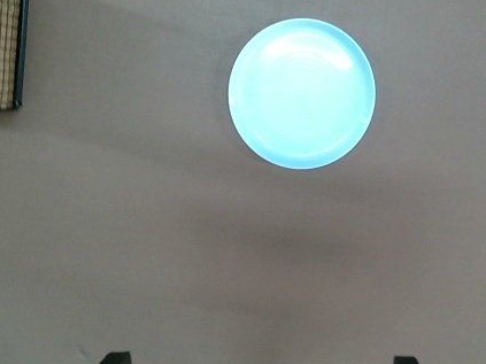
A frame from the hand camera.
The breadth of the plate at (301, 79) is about 0.185 meters.
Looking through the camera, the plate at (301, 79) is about 0.568 meters away.
